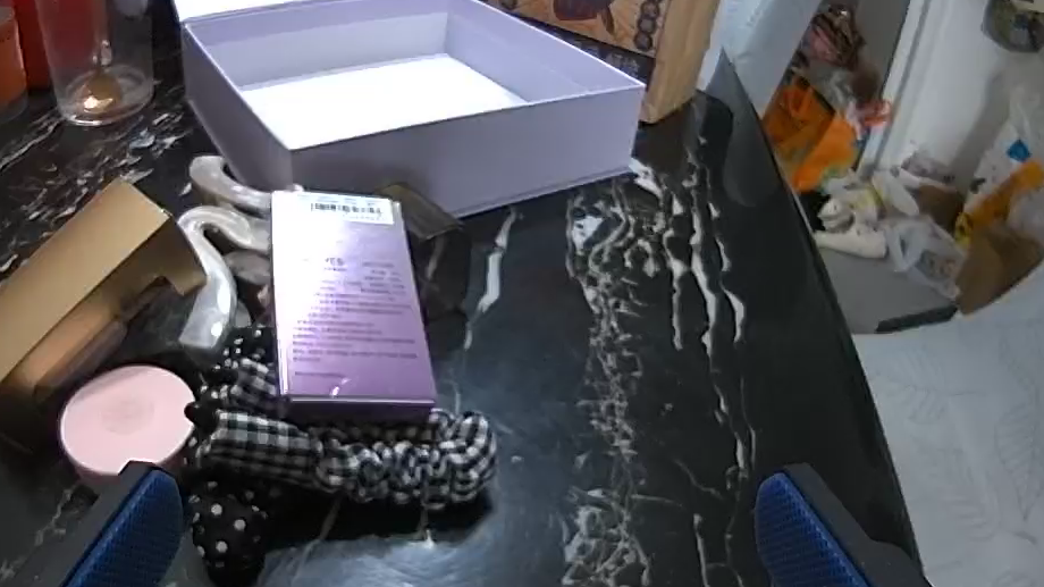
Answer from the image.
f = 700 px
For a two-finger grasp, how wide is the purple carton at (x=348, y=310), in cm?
Edge to edge, the purple carton at (x=348, y=310) spans 5.0 cm.

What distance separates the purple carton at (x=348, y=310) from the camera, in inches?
The purple carton at (x=348, y=310) has a depth from the camera of 8.9 in.

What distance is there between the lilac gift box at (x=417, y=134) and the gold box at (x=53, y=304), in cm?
The straight-line distance between the lilac gift box at (x=417, y=134) and the gold box at (x=53, y=304) is 18.0 cm.

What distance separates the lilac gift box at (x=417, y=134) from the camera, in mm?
From where the picture was taken, the lilac gift box at (x=417, y=134) is about 325 mm away.

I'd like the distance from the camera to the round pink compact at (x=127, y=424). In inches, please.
Along the camera's viewing axis, the round pink compact at (x=127, y=424) is 8.2 in out.

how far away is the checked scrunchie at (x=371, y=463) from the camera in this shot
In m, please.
The range from the camera to the checked scrunchie at (x=371, y=463) is 0.206 m.

